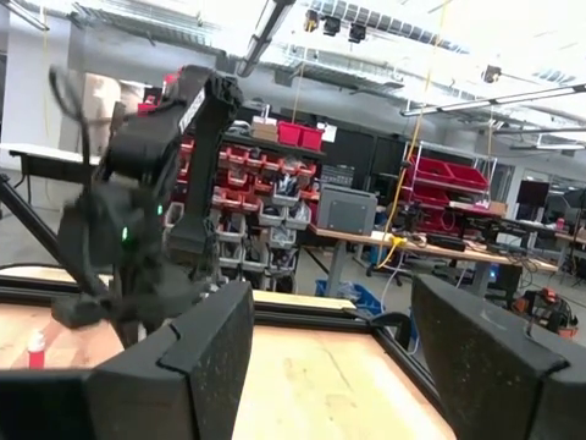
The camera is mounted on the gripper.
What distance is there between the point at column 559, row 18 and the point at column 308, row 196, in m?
Roughly 3.27m in a straight line.

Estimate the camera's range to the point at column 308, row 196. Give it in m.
Around 2.37m.

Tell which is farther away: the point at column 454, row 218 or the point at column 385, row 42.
Probably the point at column 385, row 42.

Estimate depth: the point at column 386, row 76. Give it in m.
4.90m or so.

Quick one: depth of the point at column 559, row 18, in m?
I'd say 3.66m.

